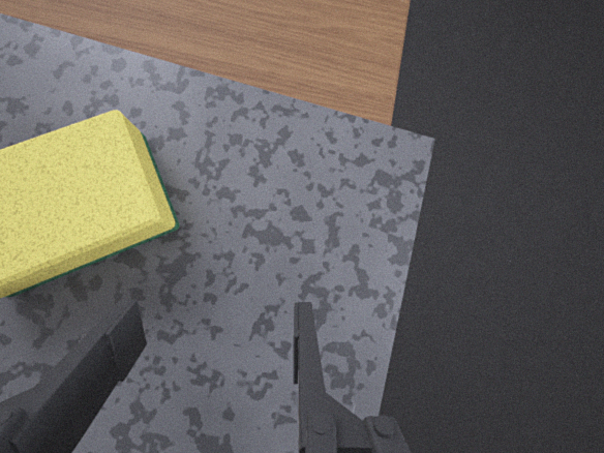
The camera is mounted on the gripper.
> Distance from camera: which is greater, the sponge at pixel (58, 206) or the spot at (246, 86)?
the spot at (246, 86)
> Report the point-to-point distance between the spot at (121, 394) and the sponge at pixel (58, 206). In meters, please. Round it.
approx. 0.10 m
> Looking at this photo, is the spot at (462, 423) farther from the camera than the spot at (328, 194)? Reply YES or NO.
YES
